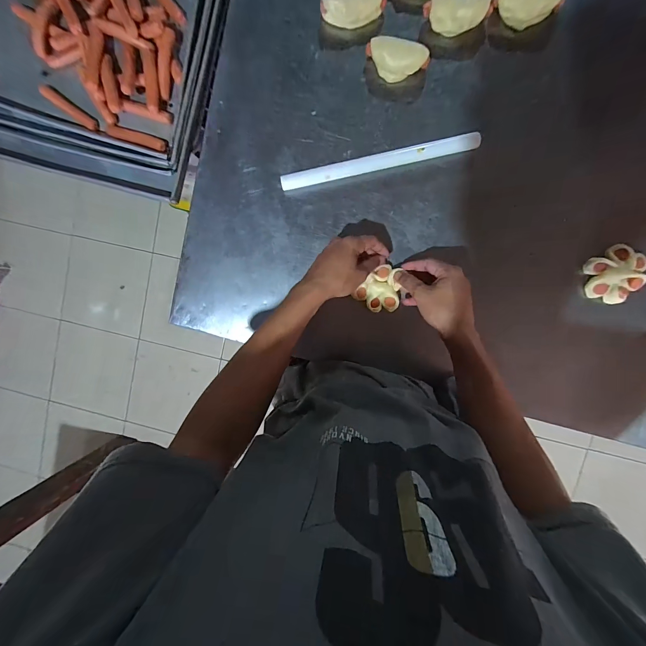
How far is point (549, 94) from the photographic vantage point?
18.26 inches

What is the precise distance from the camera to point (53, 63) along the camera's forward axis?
19.33 inches

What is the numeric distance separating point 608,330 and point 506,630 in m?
0.473

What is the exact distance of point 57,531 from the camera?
21.8 centimetres

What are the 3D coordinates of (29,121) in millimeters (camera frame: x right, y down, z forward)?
(-495, -340, 534)

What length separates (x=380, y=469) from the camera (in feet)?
0.929

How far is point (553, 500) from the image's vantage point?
0.320 meters

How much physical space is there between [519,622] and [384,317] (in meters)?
0.448

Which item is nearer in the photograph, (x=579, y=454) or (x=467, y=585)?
(x=467, y=585)

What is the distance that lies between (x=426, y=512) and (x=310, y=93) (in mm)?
573

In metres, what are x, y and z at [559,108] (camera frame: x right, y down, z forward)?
(0.342, -0.310, 0.458)

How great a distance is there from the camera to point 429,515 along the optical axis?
0.785 feet

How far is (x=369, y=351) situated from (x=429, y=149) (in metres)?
0.341

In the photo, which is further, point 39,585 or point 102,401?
point 102,401

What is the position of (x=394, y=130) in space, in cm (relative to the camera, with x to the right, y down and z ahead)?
(11.1, -29.8, 49.0)

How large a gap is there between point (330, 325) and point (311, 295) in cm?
23.6

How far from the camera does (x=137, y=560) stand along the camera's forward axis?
0.202m

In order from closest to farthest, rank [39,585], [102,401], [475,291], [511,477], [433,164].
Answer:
[39,585]
[511,477]
[433,164]
[475,291]
[102,401]

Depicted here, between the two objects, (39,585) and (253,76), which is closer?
(39,585)

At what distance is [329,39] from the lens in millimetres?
484

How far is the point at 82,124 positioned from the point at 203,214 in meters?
0.230

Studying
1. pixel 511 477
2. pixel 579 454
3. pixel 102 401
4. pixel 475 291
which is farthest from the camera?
pixel 102 401

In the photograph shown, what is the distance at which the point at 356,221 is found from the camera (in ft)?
1.645
